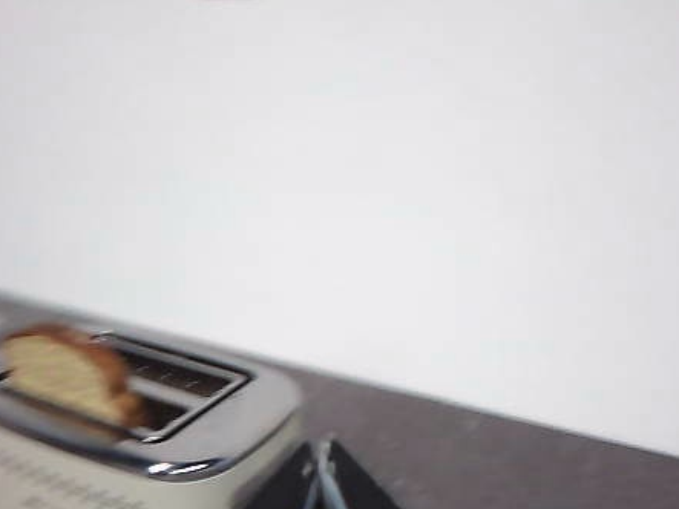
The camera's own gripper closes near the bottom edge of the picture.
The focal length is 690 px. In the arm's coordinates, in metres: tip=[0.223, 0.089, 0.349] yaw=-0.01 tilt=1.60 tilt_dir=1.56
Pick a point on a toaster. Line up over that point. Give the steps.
Toaster: pixel (109, 472)
Where the gripper would land: below the image
Gap right in the image ≈ -0.112 m
Gap up in the image ≈ 0.260 m
Image right, in the arm's axes = (cos(yaw), sin(yaw)) = (cos(-0.01), sin(-0.01)) = (1.000, -0.010)
Image up, in the arm's axes = (-sin(yaw), cos(yaw)) = (0.010, 1.000)
Move = gap right × image right + gap up × image up = -0.112 × (1.000, -0.010) + 0.260 × (0.010, 1.000) = (-0.109, 0.261) m
Goal = tip + move = (0.223, 0.089) + (-0.109, 0.261) = (0.114, 0.350) m
Distance to move = √((-0.109)² + 0.261²) = 0.283 m
Already lined up (within 0.02 m)? 0.283 ≥ 0.02, so no
